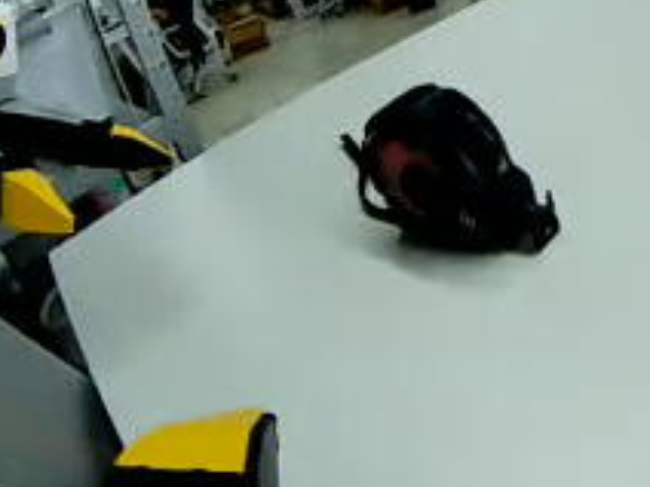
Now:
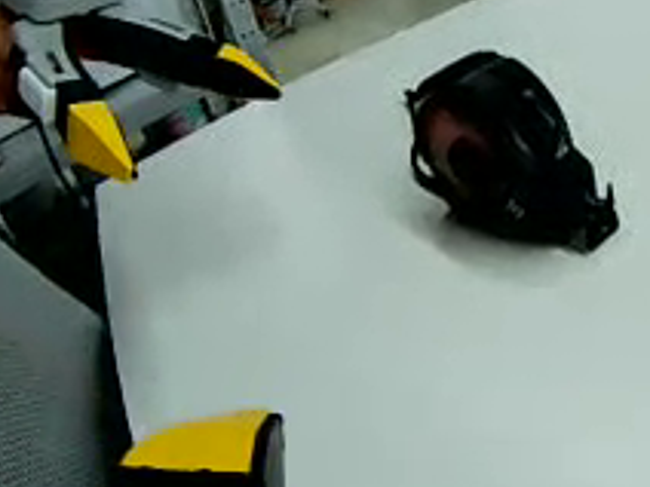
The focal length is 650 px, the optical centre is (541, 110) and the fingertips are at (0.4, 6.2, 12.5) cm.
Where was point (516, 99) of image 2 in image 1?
[460, 123]
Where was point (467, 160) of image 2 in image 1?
[419, 183]
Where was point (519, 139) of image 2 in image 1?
[466, 159]
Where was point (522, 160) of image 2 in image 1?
[471, 178]
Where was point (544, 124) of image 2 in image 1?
[486, 143]
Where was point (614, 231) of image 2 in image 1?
[556, 232]
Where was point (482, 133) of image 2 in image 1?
[431, 156]
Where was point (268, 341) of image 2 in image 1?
[252, 364]
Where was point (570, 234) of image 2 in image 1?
[518, 239]
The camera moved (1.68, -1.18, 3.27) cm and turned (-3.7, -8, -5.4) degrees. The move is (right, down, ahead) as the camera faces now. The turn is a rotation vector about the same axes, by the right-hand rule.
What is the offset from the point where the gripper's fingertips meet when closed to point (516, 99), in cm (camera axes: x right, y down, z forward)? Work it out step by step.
Match in image 1: (460, 123)
Lens distortion: small
Without the rotation = (460, 123) rotated by (3.7, 8, 5.4) degrees = (552, 78)
Shift in x = 552 - 516 = 36 px
Pixels from centre = 552 - 541 = 11 px
Depth = (focal length * move right - pixels from centre * move ahead) / shift = (650 * 1.68 - 11 * 3.27) / 36 = (1092 - 35.97) / 36 = 1056.03 / 36 = 29.3 cm
Right of the camera = (x - centre x) * depth / focal length = (516 - 541) * 29.3 / 650 = -1.1 cm
Down from the camera = (y - centre y) * depth / focal length = (99 - 110) * 29.3 / 650 = -0.5 cm
Offset = (right, down, depth) - fingertips = (-1.1, -0.5, 29.3) - (0.4, 6.2, 12.5) = (-1.5, -6.7, 16.8) cm
Between the fingers? no
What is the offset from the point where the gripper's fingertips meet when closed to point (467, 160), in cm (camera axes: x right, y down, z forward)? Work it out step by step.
Match in image 1: (419, 183)
Lens distortion: small
Without the rotation = (419, 183) rotated by (3.7, 8, 5.4) degrees = (507, 133)
Shift in x = 507 - 467 = 40 px
Pixels from centre = 507 - 541 = -34 px
Depth = (focal length * move right - pixels from centre * move ahead) / shift = (650 * 1.68 - (-34) * 3.27) / 40 = (1092 - (-111.18)) / 40 = 1203.18 / 40 = 30.1 cm
Right of the camera = (x - centre x) * depth / focal length = (467 - 541) * 30.1 / 650 = -3.4 cm
Down from the camera = (y - centre y) * depth / focal length = (160 - 110) * 30.1 / 650 = 2.3 cm
Offset = (right, down, depth) - fingertips = (-3.4, 2.3, 30.1) - (0.4, 6.2, 12.5) = (-3.8, -3.9, 17.6) cm
Between the fingers? no
